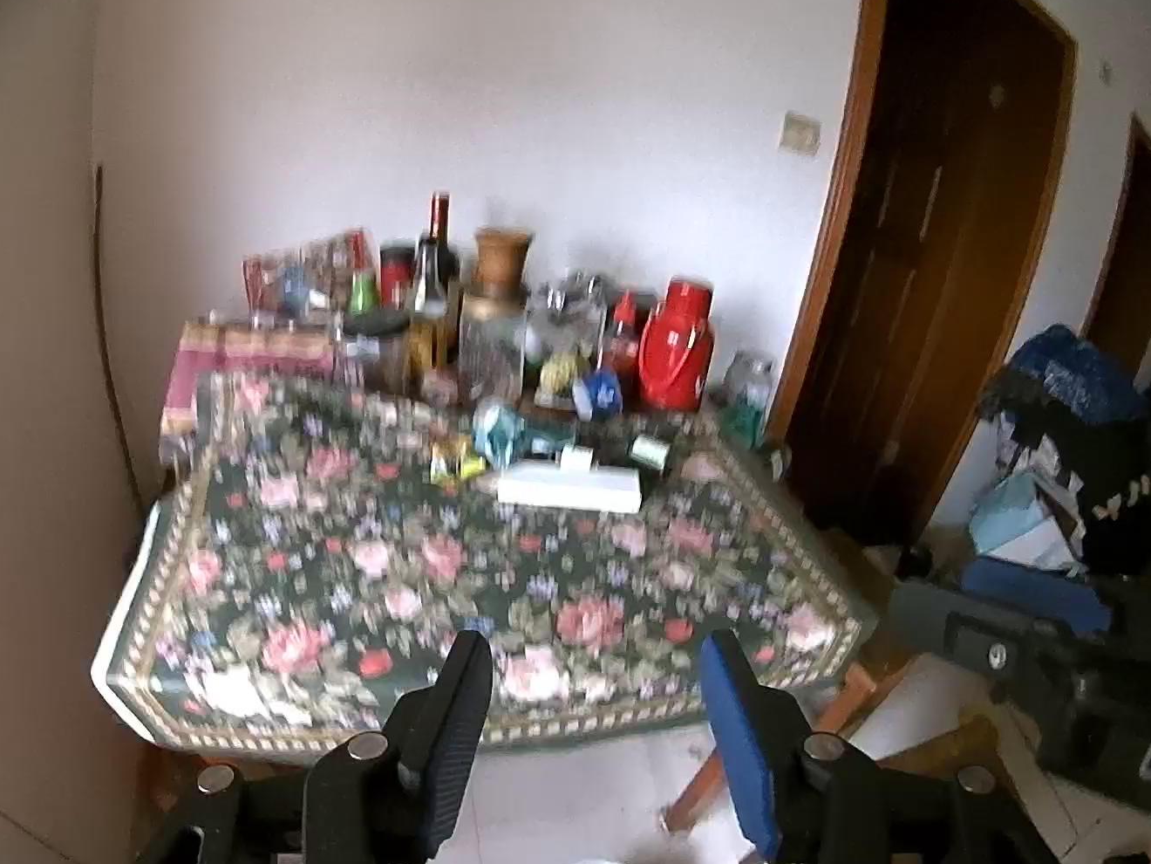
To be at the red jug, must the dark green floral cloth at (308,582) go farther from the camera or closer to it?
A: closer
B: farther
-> B
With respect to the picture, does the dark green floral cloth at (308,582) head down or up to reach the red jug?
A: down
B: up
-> B
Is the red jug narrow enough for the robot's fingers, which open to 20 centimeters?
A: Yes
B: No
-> A
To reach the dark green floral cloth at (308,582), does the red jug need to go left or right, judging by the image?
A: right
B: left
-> B
